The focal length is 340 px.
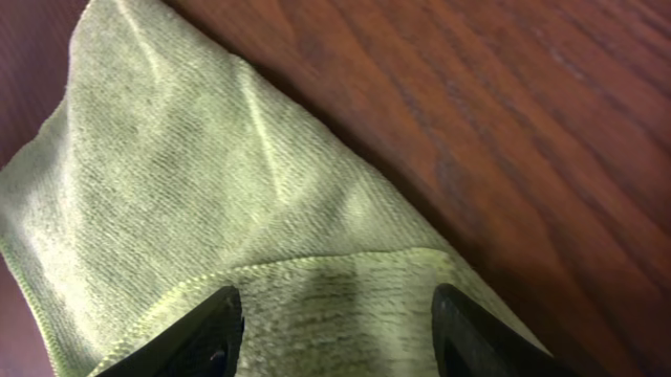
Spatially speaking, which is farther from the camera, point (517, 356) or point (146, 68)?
point (146, 68)

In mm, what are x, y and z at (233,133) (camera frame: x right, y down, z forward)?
(-40, -22, 138)

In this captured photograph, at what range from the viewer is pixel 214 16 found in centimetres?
16.3

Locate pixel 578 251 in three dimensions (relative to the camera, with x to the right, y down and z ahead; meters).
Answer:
(0.081, 0.021, 0.111)

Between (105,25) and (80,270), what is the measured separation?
4.56 inches

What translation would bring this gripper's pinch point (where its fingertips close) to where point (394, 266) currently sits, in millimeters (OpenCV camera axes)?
(20, -9, 15)

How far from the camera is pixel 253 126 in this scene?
0.135 meters

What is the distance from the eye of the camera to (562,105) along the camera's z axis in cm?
11.7

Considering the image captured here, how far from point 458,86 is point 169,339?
4.77 inches

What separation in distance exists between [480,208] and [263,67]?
0.108 metres

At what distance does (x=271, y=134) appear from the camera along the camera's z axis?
0.128 metres

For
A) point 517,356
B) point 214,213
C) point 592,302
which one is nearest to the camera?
point 517,356

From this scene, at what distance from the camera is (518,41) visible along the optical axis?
12.4 centimetres

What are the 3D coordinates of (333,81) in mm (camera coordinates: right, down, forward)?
(1, -44, 142)

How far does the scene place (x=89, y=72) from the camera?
16.0cm

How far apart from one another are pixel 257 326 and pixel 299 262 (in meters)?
0.023

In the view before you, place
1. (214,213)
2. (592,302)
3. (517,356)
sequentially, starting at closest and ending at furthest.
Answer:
(517,356)
(592,302)
(214,213)

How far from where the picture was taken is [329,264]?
113 mm

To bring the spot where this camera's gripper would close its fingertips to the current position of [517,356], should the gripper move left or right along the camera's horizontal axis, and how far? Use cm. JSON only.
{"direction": "right", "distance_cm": 3.4}

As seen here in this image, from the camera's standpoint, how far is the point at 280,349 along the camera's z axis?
0.342 ft

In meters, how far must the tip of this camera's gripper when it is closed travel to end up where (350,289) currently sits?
0.017

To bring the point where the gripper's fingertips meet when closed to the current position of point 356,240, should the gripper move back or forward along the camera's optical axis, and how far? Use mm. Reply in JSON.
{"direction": "forward", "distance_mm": 24}

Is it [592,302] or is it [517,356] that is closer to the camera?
[517,356]

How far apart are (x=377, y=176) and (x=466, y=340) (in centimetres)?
6.1

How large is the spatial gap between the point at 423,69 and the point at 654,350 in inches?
4.64

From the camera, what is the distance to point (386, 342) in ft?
0.353
